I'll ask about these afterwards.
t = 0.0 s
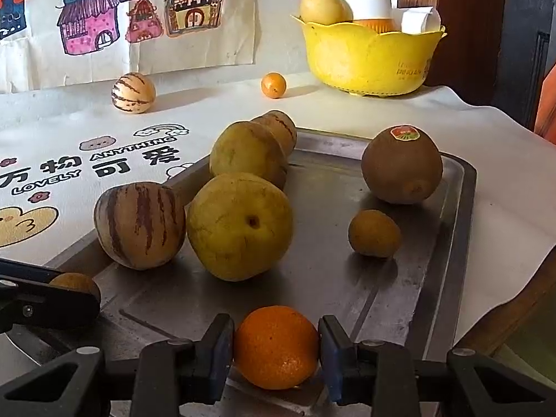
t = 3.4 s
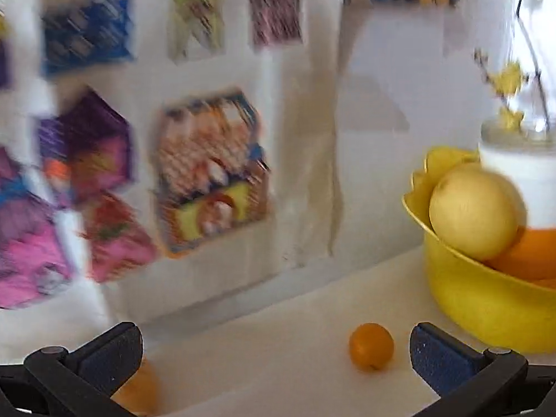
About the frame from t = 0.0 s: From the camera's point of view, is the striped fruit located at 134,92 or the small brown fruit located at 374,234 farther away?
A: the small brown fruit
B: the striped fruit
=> B
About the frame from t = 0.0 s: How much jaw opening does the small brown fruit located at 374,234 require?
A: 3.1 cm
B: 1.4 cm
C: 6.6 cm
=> A
